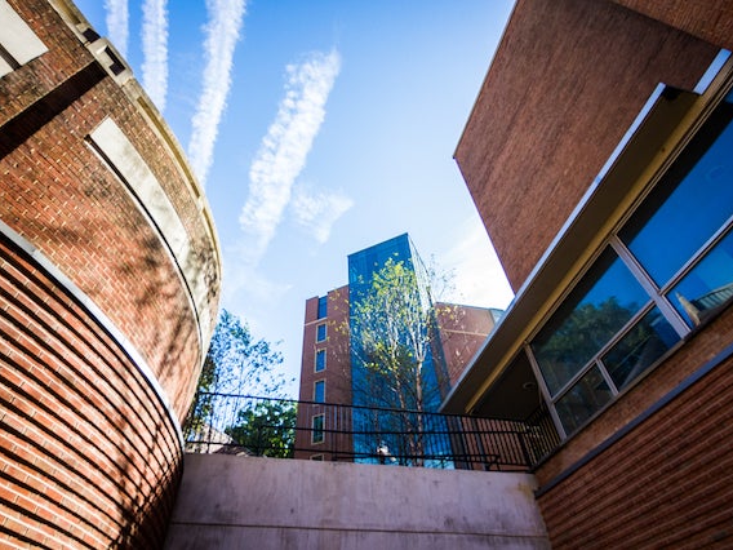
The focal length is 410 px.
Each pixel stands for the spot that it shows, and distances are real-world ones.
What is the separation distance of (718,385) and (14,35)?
748 cm

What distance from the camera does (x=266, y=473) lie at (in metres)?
6.06

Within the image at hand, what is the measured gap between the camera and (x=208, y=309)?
6.00 metres

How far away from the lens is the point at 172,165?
17.0 ft

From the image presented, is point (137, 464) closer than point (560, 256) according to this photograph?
Yes

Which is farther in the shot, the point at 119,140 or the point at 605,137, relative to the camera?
the point at 605,137

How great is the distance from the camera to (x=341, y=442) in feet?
73.2

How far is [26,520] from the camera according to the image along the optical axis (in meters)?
2.75

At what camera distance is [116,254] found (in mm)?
4088

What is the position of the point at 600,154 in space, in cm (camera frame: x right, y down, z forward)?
(445, -230, 792)

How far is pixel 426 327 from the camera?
55.4ft

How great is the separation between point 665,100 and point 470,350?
74.2ft

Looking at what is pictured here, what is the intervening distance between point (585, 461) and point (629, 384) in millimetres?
1312

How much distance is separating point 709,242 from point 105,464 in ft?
21.9

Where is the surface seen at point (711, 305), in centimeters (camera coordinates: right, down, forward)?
(377, 33, 461)

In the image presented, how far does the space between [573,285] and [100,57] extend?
7.21 meters

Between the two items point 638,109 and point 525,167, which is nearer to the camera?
point 638,109

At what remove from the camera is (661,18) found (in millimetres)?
4786

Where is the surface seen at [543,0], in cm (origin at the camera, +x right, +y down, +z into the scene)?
(432, -671, 1011)

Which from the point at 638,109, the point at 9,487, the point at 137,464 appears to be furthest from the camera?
the point at 638,109

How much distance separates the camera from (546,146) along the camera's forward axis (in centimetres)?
956

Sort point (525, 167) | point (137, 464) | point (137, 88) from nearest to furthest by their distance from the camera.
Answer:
point (137, 464) → point (137, 88) → point (525, 167)

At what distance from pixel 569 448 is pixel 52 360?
671cm
